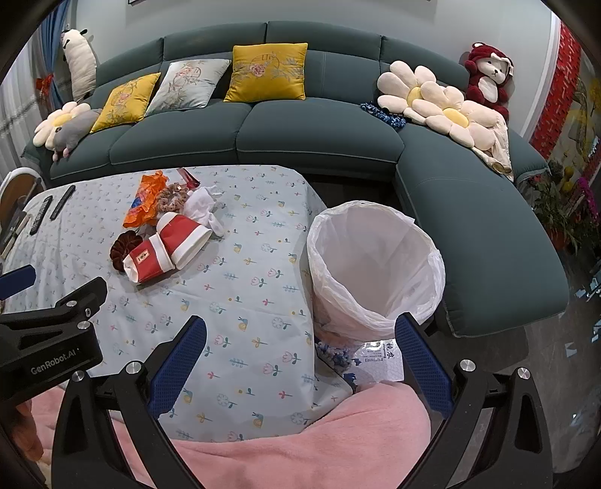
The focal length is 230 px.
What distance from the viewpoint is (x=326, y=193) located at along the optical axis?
46.54 inches

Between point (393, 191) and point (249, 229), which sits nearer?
point (249, 229)

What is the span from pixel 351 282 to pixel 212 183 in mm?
397

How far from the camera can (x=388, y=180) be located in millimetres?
997

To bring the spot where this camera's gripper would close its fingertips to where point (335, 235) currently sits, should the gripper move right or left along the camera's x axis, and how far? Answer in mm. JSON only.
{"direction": "right", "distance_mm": 66}

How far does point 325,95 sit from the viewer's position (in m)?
1.094

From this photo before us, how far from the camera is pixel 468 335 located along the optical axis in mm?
446

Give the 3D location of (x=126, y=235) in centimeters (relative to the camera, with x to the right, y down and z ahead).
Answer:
(-34.6, -3.4, 36.2)

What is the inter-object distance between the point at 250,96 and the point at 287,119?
0.354 m

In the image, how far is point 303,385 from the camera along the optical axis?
0.869ft

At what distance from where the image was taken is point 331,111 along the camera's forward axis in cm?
92.3

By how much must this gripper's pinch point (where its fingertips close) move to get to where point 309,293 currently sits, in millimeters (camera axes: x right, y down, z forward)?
(10, 26, 223)

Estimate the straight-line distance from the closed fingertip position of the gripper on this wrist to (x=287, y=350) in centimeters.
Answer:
19.0

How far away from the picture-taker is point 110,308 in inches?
11.48

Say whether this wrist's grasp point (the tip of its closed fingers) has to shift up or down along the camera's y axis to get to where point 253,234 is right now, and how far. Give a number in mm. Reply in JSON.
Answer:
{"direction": "up", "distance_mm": 70}

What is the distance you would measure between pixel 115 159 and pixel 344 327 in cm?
123.2

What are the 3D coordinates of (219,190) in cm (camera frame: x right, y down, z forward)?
(-18.5, -13.9, 48.6)

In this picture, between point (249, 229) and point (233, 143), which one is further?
point (233, 143)

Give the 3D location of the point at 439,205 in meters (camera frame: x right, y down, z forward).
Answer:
(0.424, -0.145, 0.620)

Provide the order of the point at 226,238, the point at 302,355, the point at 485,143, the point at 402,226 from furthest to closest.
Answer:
1. the point at 485,143
2. the point at 402,226
3. the point at 226,238
4. the point at 302,355

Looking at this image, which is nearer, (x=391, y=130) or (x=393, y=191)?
(x=391, y=130)

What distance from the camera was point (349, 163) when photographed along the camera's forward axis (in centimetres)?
90.6

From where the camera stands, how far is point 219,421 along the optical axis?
224mm

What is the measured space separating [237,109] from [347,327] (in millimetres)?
1074

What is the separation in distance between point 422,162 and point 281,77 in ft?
2.630

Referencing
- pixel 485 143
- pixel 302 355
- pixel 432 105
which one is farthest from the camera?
pixel 432 105

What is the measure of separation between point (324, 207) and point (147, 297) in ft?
1.519
